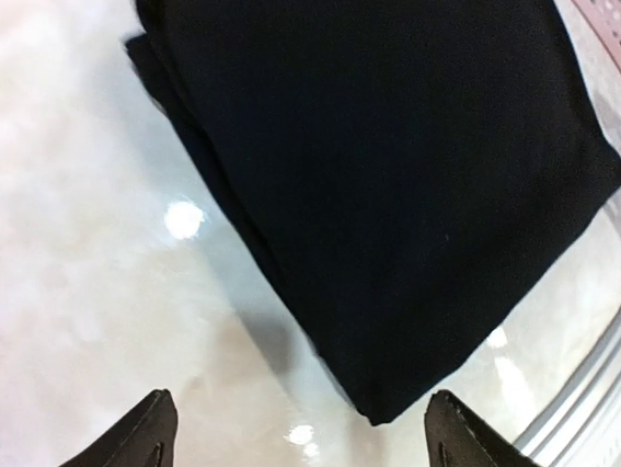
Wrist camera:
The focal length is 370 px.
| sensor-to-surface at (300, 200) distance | 0.168 m |
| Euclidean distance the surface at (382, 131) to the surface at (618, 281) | 0.256 m |
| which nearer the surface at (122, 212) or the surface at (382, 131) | The surface at (122, 212) |
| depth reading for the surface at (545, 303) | 0.218 m |
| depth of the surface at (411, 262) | 0.179 m |
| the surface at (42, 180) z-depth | 0.151 m |
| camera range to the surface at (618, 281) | 0.246 m |
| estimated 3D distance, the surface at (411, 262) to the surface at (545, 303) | 0.122 m |
